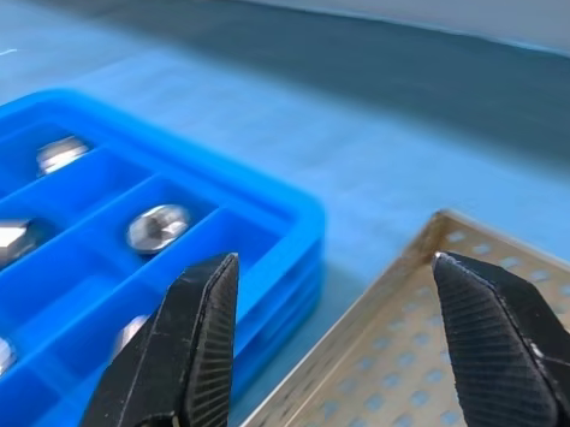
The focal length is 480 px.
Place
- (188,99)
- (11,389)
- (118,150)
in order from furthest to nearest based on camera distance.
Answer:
(188,99) → (118,150) → (11,389)

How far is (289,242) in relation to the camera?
197 mm

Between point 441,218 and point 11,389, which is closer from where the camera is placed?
point 11,389

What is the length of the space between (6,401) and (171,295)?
0.14m

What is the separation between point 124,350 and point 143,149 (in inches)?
8.59

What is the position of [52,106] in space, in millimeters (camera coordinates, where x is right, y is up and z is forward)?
(-149, 69, 299)

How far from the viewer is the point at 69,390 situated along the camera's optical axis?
18.8 cm

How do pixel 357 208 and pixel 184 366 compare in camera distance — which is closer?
pixel 184 366

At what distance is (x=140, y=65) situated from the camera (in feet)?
1.57

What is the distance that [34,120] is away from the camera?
296 millimetres

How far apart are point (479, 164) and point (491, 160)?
1.0cm

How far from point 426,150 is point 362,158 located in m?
0.05

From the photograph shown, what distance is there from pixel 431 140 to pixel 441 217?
14.2 centimetres

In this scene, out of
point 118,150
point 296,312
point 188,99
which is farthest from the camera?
point 188,99

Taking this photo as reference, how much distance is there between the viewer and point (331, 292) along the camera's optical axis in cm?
24.4

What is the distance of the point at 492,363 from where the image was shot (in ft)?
0.25

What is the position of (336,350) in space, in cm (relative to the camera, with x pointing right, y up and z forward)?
(2.2, -6.0, 20.6)

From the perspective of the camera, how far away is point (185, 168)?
0.25 m

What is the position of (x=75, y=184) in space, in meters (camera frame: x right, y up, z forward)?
(-0.123, 0.017, 0.274)

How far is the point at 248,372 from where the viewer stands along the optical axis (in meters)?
0.20

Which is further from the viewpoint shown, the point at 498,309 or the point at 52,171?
the point at 52,171

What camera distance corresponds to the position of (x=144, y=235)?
0.24m

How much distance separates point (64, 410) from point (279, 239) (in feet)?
0.37
